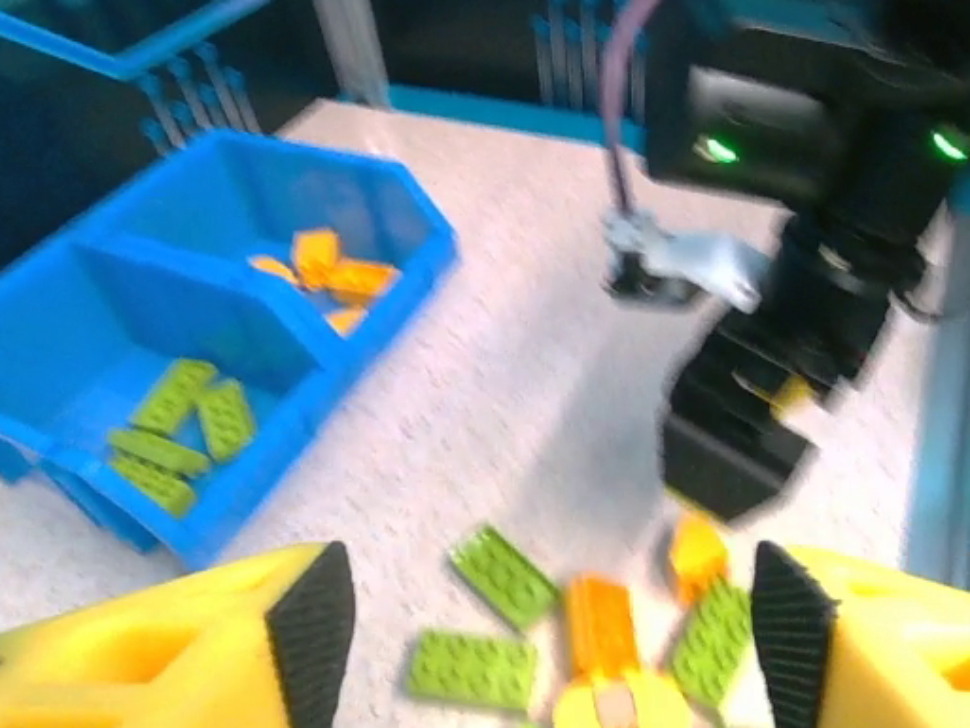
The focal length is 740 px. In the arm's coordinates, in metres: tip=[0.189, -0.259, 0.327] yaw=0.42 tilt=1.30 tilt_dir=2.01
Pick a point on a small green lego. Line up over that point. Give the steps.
Small green lego: at (456, 668)
Going straight down, the gripper lands: below the image
Gap right in the image ≈ -0.080 m
Gap up in the image ≈ 0.109 m
Image right, in the arm's axes = (cos(yaw), sin(yaw)) = (cos(0.42), sin(0.42)) = (0.913, 0.408)
Image up, in the arm's axes = (-sin(yaw), cos(yaw)) = (-0.408, 0.913)
Move = gap right × image right + gap up × image up = -0.080 × (0.913, 0.408) + 0.109 × (-0.408, 0.913) = (-0.118, 0.067) m
Target = tip + move = (0.189, -0.259) + (-0.118, 0.067) = (0.071, -0.192) m
Length of the move = √((-0.118)² + 0.067²) = 0.136 m
Already lined up (within 0.02 m)? 0.136 ≥ 0.02, so no
